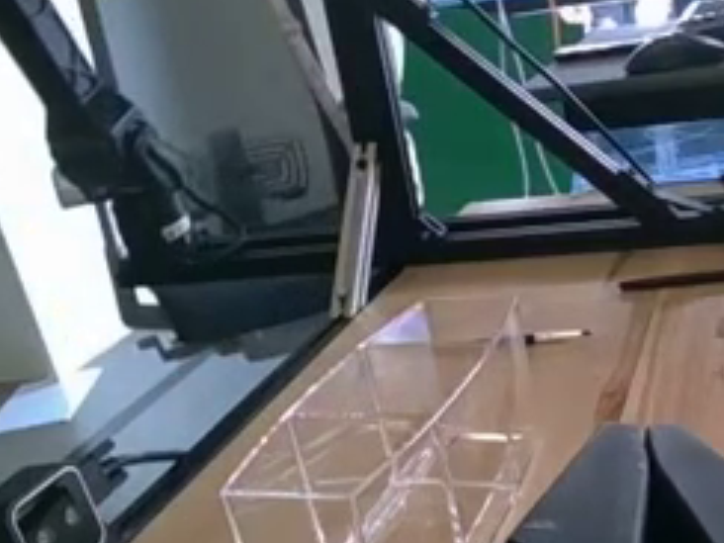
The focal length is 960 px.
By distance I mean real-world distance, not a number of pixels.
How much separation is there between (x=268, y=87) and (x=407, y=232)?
1784 mm

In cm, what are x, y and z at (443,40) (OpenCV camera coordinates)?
(6.6, -18.0, 75.9)

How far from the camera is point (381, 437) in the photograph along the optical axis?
21.66 inches

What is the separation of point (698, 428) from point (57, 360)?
2806mm

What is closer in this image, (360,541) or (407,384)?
(360,541)

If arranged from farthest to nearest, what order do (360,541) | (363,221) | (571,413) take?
1. (363,221)
2. (571,413)
3. (360,541)

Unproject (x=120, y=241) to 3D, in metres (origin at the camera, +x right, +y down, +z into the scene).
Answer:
(-0.217, -0.027, 0.964)

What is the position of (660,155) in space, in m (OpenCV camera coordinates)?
(0.364, -0.143, 1.140)

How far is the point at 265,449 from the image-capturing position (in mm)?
570

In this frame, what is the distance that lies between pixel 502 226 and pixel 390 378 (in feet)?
0.910

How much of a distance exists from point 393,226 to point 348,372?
22.3cm

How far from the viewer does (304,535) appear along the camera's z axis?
18.27 inches

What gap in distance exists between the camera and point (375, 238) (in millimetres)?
839

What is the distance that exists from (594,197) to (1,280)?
2.450 meters

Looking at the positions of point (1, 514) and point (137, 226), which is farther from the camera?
point (137, 226)

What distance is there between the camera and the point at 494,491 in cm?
45.8

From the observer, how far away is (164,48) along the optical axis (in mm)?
2481

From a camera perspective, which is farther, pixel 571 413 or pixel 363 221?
pixel 363 221

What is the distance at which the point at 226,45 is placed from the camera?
2.508m

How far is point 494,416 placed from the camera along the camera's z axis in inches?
21.14

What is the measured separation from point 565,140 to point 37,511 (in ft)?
1.532

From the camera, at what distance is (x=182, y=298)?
41.37 inches

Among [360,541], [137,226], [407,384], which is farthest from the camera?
[137,226]
